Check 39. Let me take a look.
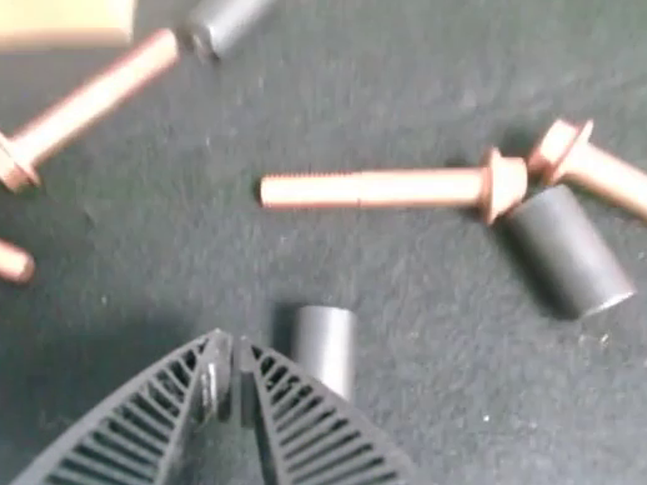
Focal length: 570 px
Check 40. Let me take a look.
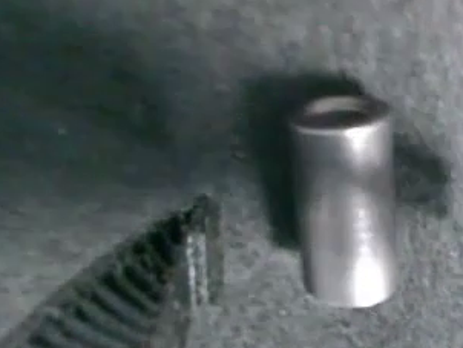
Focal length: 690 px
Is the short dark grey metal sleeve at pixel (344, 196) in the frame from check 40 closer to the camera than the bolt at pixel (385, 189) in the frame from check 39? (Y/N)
Y
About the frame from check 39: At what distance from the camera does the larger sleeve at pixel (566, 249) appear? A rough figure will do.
Roughly 6 inches
